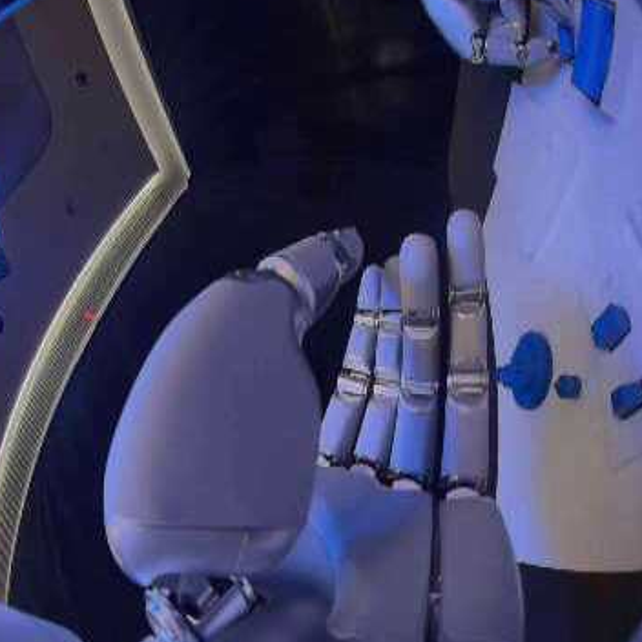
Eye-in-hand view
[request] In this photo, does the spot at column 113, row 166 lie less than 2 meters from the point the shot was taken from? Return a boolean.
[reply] true
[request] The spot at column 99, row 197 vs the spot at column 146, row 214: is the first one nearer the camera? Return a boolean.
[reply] true
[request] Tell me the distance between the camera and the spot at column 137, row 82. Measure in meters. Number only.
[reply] 0.940
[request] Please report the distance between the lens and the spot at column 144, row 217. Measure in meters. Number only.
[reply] 1.240
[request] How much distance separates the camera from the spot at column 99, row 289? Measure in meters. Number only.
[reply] 1.071
